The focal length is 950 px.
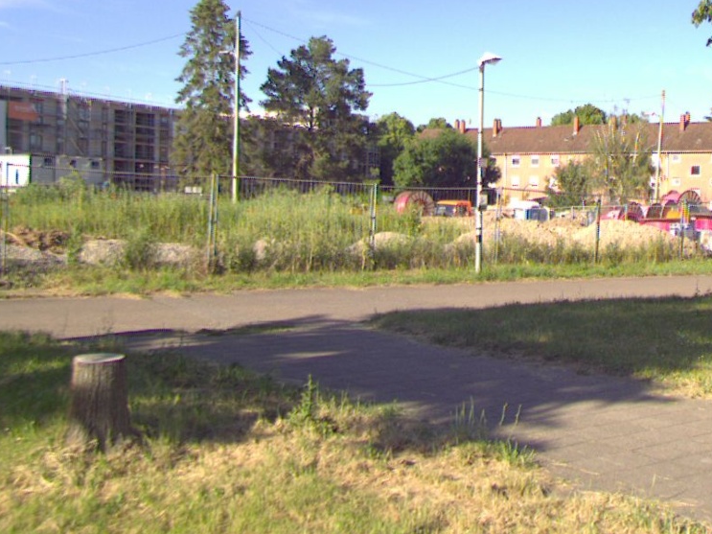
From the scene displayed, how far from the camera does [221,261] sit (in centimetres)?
1825

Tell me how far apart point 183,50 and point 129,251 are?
6539cm

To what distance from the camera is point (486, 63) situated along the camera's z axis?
64.2 feet

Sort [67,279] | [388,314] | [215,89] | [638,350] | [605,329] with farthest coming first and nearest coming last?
[215,89], [67,279], [388,314], [605,329], [638,350]

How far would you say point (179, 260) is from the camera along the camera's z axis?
17.7 metres

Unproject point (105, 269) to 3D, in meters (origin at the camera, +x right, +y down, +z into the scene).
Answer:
(-4.15, 0.03, 16.77)

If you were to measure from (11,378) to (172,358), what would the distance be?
54.0 inches

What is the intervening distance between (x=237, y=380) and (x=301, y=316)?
497 centimetres

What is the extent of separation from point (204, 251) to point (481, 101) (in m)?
6.31

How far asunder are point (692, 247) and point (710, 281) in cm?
616

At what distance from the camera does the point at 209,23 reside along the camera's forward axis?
263 feet

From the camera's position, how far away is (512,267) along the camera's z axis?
2022cm

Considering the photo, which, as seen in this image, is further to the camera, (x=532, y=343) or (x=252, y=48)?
(x=252, y=48)

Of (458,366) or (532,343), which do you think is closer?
(458,366)

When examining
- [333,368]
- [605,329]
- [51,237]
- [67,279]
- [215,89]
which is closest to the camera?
[333,368]

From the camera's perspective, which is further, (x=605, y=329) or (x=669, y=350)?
(x=605, y=329)

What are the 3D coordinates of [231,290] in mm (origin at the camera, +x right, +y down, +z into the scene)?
(-1986, 344, 15943)

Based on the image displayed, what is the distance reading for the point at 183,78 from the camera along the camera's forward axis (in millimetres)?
81568

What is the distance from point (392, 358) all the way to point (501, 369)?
1.15 meters

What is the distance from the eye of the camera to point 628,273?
70.5 feet

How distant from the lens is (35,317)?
12.3 metres

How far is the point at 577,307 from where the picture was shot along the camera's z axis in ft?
43.7

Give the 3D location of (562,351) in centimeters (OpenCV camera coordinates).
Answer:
(212, 84, 961)
